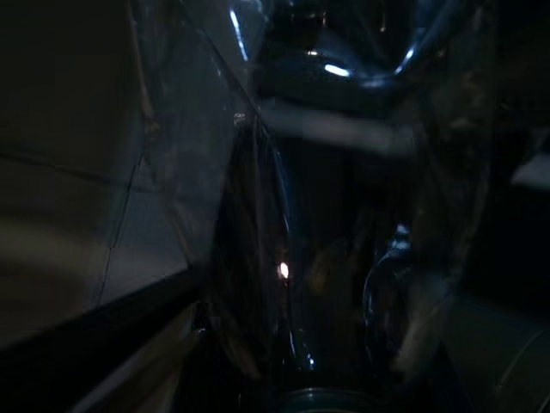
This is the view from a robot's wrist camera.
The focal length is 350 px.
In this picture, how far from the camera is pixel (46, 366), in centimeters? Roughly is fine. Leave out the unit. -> 8
